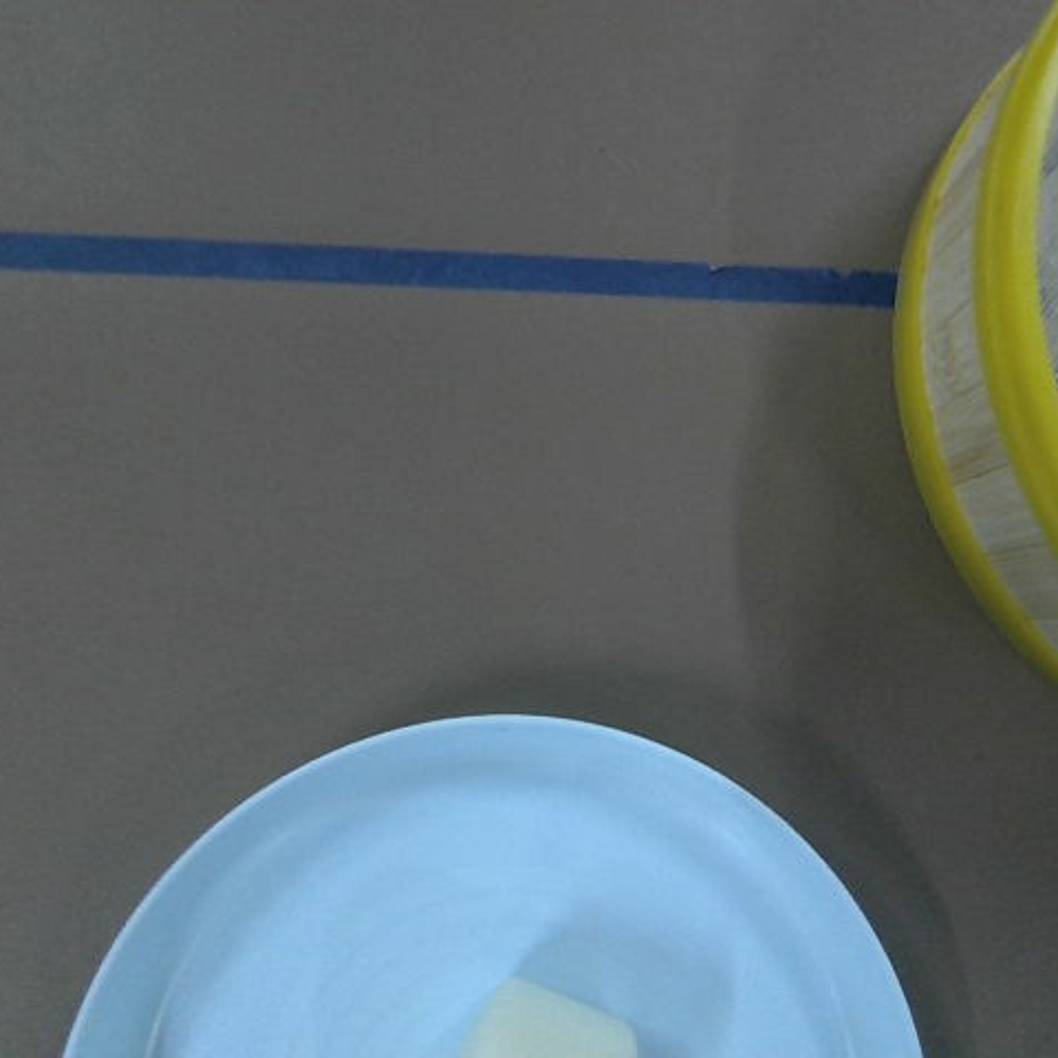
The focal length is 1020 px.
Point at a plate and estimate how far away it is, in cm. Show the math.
Position in the image: (439, 860)
Opposite edges: (155, 887), (843, 887)
Size in pixels = 843 - 155 = 688 px
Real size ≈ 14.7 cm
Distance = focal length · real size / size in pixels = 1020 · 14.7 / 688 = 21.8 cm
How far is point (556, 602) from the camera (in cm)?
25.1
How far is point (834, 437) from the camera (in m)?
0.258
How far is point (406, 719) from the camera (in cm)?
24.7
